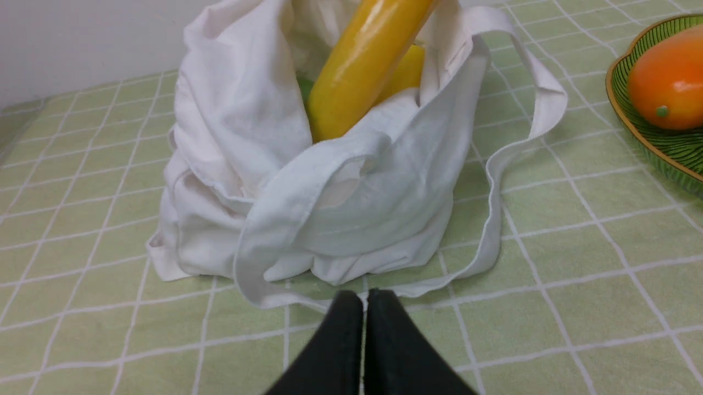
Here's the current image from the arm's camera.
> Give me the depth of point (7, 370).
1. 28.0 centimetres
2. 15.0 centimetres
1. 28.0 centimetres
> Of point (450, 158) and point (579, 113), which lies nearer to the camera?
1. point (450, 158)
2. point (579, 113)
1. point (450, 158)
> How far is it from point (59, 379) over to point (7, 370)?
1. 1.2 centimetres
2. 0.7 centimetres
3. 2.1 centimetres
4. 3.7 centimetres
4. 3.7 centimetres
